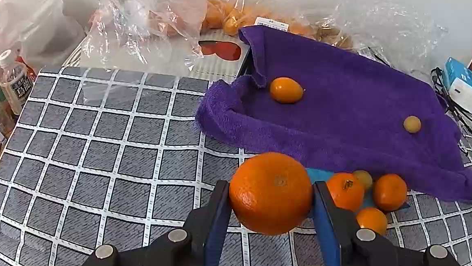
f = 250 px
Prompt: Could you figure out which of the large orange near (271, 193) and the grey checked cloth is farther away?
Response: The grey checked cloth.

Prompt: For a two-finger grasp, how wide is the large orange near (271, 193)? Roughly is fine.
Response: 4 cm.

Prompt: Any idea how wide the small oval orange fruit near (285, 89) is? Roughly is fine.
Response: 4 cm.

